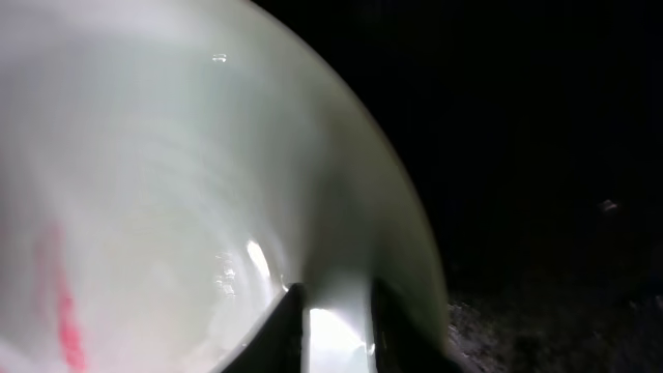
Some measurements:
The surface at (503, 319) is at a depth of 4 in.
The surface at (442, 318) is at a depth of 4 in.
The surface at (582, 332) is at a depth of 4 in.
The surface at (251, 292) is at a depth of 4 in.
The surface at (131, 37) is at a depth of 4 in.
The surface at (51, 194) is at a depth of 4 in.
